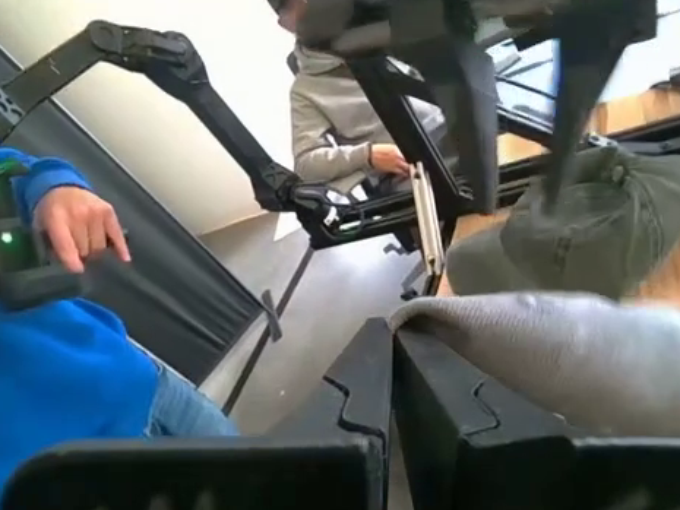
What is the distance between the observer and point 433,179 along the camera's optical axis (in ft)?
2.149

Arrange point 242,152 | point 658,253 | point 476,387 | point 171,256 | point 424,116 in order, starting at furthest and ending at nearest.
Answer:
point 171,256, point 242,152, point 424,116, point 658,253, point 476,387

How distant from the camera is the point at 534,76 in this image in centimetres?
71.6

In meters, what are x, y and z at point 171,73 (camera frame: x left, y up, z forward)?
(0.228, 0.246, 0.644)

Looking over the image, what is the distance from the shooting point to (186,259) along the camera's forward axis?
2260 mm

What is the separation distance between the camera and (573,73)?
0.164 metres

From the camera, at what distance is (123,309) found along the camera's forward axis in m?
2.102

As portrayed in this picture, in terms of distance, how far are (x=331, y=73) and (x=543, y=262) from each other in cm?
125.8

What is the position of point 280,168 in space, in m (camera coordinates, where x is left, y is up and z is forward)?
(0.097, 0.140, 0.770)

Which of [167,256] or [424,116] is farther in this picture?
[167,256]

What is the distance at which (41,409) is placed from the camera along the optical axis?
0.646m

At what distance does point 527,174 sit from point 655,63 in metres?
0.263

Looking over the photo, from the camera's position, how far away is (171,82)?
0.656m

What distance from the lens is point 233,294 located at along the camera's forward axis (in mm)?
2464

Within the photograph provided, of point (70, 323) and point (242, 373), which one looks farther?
point (242, 373)

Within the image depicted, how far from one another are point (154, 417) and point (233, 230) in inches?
126.55

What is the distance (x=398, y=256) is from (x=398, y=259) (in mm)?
17

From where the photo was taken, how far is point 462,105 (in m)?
0.188

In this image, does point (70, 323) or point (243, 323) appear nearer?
point (70, 323)

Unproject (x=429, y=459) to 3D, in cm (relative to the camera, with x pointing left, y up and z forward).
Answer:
(-1.4, -3.2, 7.3)

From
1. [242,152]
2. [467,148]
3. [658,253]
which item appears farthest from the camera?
[242,152]

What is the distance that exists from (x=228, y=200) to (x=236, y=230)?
1.323ft

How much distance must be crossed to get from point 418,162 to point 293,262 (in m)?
2.292
